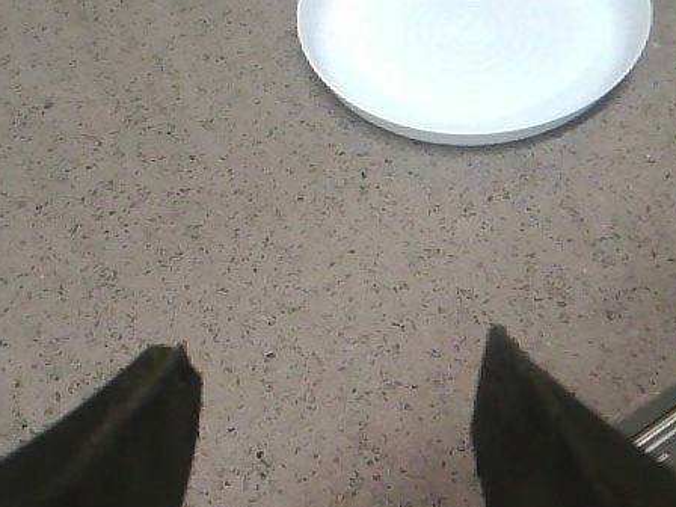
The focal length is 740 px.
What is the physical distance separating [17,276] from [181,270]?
3.09 inches

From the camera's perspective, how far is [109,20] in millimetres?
439

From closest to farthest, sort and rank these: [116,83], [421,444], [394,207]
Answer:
[421,444] → [394,207] → [116,83]

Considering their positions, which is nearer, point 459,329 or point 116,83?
point 459,329

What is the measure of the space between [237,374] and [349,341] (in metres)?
0.049

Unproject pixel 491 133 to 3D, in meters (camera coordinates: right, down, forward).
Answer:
(0.072, -0.057, 0.347)

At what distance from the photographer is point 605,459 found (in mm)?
85

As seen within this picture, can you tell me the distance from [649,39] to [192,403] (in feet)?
1.164

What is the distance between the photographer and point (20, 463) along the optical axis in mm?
81

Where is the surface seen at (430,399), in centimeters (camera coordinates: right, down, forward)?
(3.7, 5.8, 29.9)

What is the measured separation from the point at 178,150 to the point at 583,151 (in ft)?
0.661

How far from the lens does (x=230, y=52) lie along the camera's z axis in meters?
0.415

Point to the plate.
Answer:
[474, 20]

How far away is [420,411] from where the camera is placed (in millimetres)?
297

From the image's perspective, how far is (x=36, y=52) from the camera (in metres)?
0.429

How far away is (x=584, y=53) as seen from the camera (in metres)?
0.382

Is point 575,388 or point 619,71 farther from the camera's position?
point 619,71

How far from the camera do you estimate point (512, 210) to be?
34.2cm
